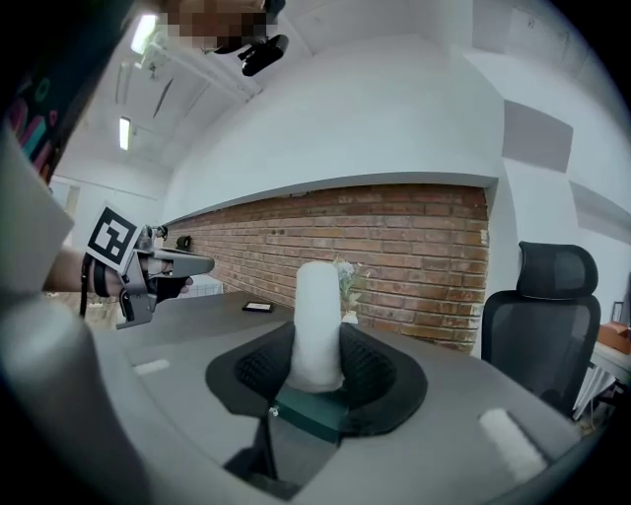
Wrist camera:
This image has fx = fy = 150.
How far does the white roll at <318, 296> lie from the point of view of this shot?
Somewhere near 109 mm.
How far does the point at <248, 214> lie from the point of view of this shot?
Somewhere near 1028 mm.
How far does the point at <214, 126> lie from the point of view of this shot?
Somewhere near 1502 mm.
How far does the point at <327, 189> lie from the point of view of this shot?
Somewhere near 747 mm.
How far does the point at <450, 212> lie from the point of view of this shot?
Somewhere near 485 mm.
